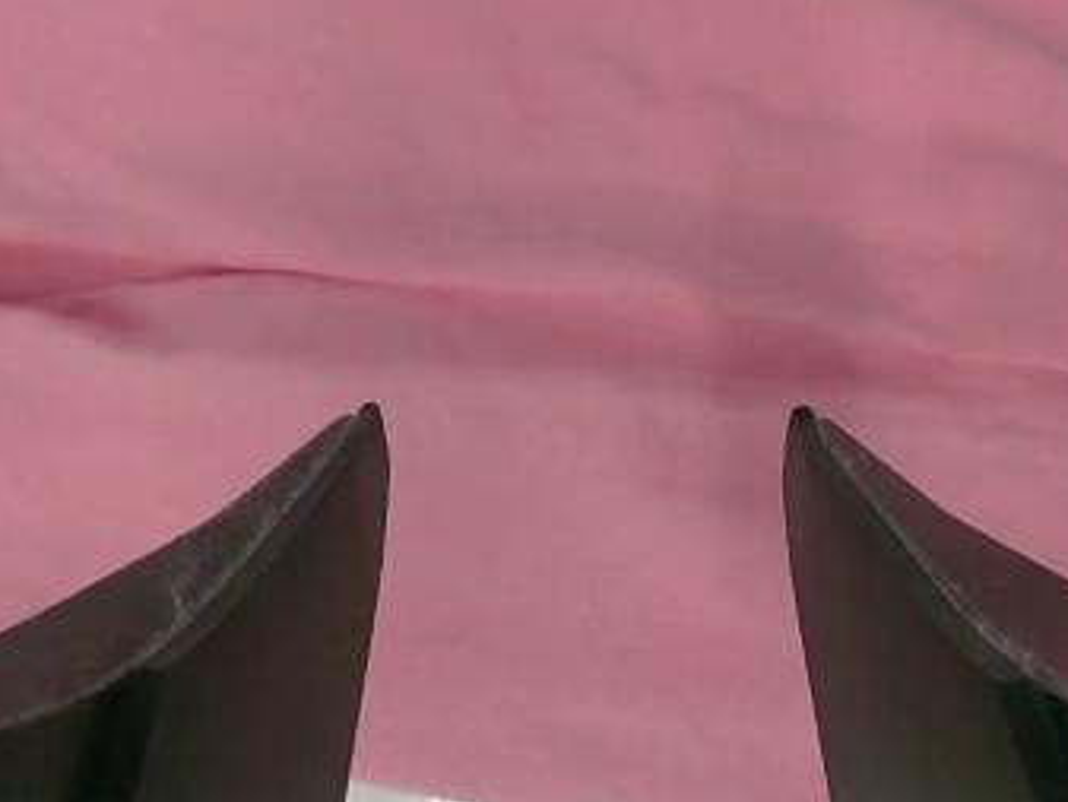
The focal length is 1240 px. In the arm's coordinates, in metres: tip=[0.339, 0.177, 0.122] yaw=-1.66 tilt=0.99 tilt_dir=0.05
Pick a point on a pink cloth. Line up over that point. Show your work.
Pink cloth: pixel (106, 96)
Spot straight below the gripper: (691, 434)
Offset right in the picture ≈ -0.132 m
Offset up in the picture ≈ 0.077 m
Picture right, in the arm's axes = (cos(yaw), sin(yaw)) = (cos(-1.66), sin(-1.66)) = (-0.089, -0.996)
Picture up, in the arm's axes = (-sin(yaw), cos(yaw)) = (0.996, -0.089)
Move = offset right * picture right + offset up * picture up = -0.132 * (-0.089, -0.996) + 0.077 * (0.996, -0.089) = (0.088, 0.125) m
Goal = tip + move = (0.339, 0.177) + (0.088, 0.125) = (0.427, 0.302) m
Distance to move = sqrt(0.088^2 + 0.125^2) = 0.153 m
Lined up before the move (within 0.02 m)? 0.153 >= 0.02, so no
